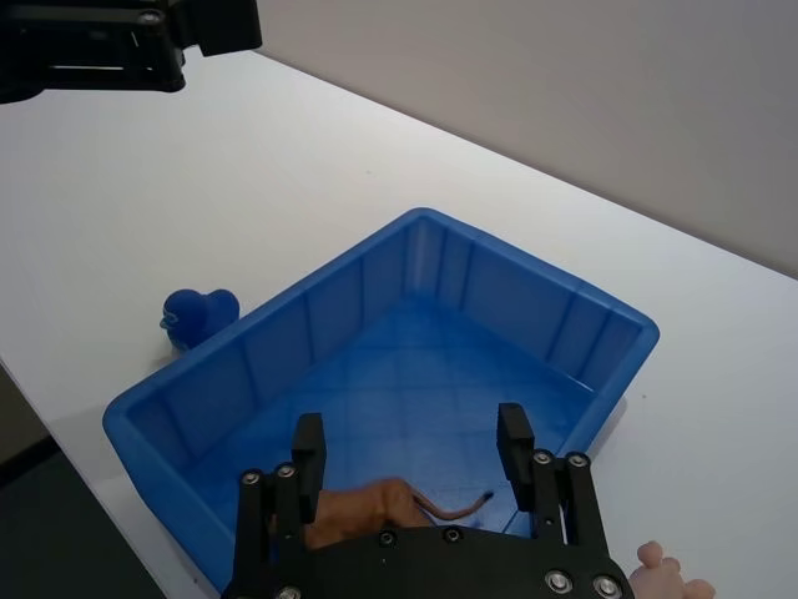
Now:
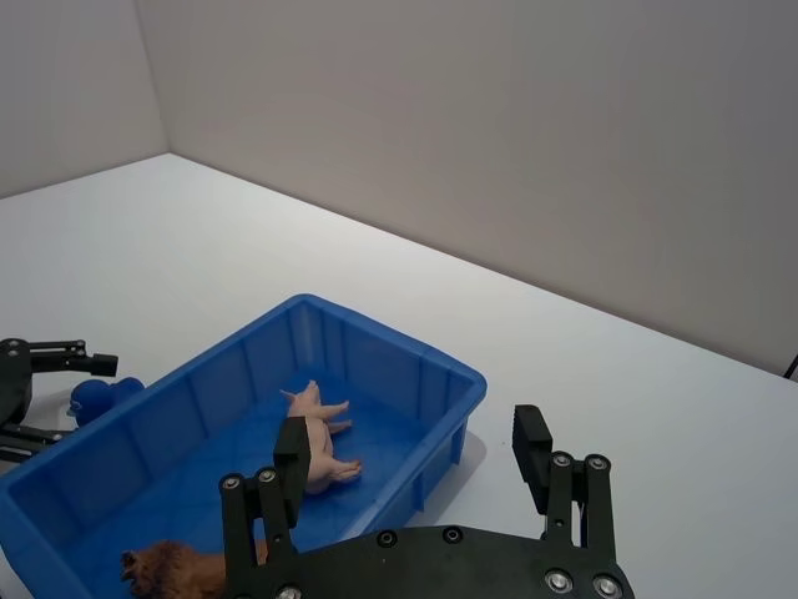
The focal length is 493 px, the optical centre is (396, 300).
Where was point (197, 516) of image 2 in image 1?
hidden
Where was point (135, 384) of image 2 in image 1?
[226, 297]
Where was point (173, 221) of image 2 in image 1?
[241, 119]
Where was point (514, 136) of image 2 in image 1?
[668, 37]
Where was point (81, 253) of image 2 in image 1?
[144, 148]
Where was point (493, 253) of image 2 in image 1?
[607, 181]
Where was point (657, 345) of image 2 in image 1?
out of view
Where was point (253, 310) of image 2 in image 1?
[342, 224]
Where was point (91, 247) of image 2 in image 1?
[154, 142]
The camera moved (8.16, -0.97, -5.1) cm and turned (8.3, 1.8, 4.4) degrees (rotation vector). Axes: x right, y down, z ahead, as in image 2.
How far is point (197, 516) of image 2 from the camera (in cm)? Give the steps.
Same point in image 1: hidden, so can't triangulate
Depth ≈ 31.8 cm
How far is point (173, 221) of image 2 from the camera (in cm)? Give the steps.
Same point in image 1: (241, 119)
Lens distortion: small
Corrected for the turn = (241, 119) rotated by (-8.3, -1.8, -4.4) degrees = (220, 207)
Shift in x = 220 − 173 = 47 px
Pixels from centre = 220 − 396 = -176 px
Depth = (focal length × move right − pixels from centre × move ahead) / shift = (493 × 8.16 − (-176) × (-5.1)) / 47 = (4022.88 − 897.6) / 47 = 3125.28 / 47 = 66.5 cm
